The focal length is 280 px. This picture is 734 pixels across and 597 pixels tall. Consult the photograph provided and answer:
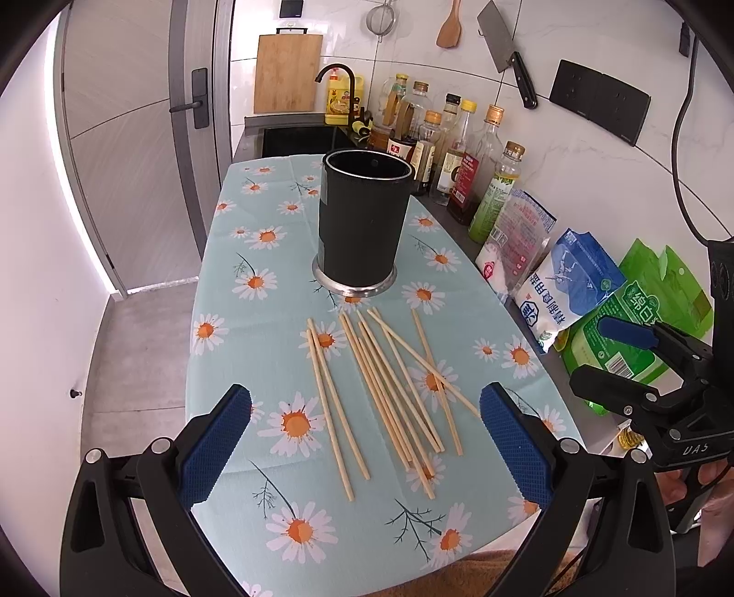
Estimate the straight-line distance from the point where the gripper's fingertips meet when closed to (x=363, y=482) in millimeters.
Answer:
155

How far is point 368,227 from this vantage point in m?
0.303

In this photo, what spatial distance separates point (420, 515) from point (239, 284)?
1.150 ft

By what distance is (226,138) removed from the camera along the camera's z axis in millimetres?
960

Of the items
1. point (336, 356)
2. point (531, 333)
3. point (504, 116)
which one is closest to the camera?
point (336, 356)

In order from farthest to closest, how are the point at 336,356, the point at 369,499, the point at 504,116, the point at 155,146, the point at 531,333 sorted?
1. the point at 155,146
2. the point at 504,116
3. the point at 531,333
4. the point at 336,356
5. the point at 369,499

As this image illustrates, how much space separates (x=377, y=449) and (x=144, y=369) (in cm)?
142.8

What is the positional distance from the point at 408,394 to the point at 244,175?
2.030 ft

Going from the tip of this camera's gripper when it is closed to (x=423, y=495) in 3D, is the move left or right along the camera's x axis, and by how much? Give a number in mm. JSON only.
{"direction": "right", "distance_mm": 51}

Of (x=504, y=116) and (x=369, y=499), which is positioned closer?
(x=369, y=499)

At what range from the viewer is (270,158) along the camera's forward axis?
2.212ft

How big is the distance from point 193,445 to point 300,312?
28.2 centimetres

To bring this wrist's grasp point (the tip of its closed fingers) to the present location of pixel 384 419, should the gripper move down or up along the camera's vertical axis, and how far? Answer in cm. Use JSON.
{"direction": "down", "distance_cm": 7.6}

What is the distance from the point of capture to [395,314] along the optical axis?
14.26 inches

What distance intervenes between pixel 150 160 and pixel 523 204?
142.3cm

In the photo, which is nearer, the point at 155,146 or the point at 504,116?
the point at 504,116

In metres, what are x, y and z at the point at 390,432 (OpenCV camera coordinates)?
(0.021, 0.122, 0.257)

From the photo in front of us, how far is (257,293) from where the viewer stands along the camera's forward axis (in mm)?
353

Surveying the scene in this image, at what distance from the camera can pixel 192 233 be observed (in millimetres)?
1250

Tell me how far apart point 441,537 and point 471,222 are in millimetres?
507

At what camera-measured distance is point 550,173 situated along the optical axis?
0.365 metres

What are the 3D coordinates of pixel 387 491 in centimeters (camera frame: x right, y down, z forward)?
(1.7, 16.7, 21.9)

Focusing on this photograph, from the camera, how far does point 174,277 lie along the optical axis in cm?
139.8

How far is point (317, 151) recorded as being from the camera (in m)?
1.064

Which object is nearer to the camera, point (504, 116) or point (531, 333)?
point (531, 333)

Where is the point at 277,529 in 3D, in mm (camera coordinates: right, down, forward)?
(-79, 192, 181)

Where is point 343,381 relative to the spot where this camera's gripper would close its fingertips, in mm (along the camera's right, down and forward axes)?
(-26, 43, 160)
